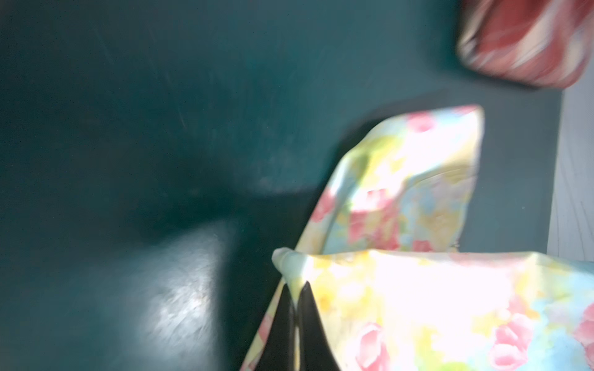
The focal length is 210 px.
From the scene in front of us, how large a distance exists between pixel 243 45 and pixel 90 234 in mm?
121

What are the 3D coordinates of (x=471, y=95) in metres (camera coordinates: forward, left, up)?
(0.226, -0.192, 0.087)

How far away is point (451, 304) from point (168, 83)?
0.707 feet

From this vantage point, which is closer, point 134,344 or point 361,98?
point 134,344

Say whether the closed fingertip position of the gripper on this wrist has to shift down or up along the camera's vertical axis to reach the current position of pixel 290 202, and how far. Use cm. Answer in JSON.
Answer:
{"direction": "up", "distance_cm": 3.6}

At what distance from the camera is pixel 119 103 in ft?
0.324

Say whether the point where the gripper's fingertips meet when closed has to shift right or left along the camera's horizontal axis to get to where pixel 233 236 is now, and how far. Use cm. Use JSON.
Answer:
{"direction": "left", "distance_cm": 3.9}

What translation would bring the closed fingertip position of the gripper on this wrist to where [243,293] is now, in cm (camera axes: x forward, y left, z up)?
(4.5, 3.5, -2.1)

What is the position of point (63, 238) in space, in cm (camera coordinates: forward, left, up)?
(9.6, 10.8, -2.5)

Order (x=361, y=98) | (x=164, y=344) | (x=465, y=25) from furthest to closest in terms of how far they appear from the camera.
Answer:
(x=465, y=25) → (x=361, y=98) → (x=164, y=344)

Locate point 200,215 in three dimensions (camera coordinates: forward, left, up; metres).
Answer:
(0.122, 0.055, -0.019)

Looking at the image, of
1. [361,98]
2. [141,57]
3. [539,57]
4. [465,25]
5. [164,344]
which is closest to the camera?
[141,57]

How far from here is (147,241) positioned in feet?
0.365

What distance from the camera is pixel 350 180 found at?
15.4 cm

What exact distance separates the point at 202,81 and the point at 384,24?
14.3 centimetres

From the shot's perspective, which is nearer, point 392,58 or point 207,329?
point 207,329

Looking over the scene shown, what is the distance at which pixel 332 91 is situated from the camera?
0.488ft

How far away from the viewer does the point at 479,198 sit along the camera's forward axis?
0.263 metres

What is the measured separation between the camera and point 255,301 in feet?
0.475

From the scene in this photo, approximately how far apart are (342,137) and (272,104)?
5.9 centimetres

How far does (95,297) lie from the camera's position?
0.105 metres

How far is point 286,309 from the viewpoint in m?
0.076

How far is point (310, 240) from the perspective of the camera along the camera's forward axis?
15.0 cm

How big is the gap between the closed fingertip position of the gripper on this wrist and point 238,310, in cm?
6.7

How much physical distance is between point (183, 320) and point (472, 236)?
0.330m

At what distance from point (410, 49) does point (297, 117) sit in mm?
121
